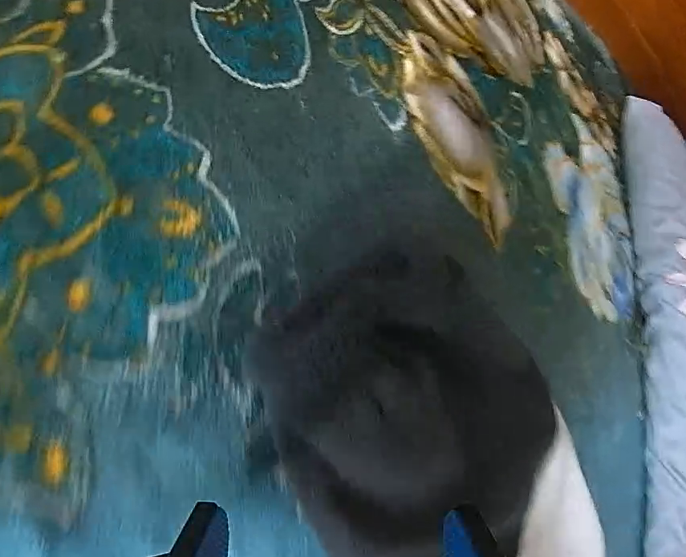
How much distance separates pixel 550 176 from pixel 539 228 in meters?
0.055

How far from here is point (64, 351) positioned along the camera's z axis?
4.20 inches

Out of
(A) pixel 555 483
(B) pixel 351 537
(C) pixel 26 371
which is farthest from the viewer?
(A) pixel 555 483

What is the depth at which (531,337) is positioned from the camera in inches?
10.34

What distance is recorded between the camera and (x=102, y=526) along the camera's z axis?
10.2 cm

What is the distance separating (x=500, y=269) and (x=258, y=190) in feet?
0.480

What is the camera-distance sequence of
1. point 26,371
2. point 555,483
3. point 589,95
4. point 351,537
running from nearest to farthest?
point 26,371, point 351,537, point 555,483, point 589,95

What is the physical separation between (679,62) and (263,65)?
0.741 metres

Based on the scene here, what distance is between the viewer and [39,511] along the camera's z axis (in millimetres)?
92

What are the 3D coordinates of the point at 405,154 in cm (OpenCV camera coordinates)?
(2.8, -5.6, 21.5)

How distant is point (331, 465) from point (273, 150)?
106 mm

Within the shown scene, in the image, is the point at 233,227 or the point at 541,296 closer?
the point at 233,227

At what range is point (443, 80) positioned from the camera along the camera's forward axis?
0.253m

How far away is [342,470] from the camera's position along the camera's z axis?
14.4cm

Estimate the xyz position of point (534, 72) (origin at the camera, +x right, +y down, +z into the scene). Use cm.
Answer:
(15.1, -17.1, 35.2)

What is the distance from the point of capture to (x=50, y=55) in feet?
0.380

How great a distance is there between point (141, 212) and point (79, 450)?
0.066 meters

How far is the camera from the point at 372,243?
18.8 cm

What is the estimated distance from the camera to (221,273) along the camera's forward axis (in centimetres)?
14.2

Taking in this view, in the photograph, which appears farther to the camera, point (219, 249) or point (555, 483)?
point (555, 483)

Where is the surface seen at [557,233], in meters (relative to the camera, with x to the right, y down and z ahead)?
(0.145, -0.035, 0.316)

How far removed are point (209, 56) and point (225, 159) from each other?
0.132 feet

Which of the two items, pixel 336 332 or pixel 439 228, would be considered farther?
pixel 439 228
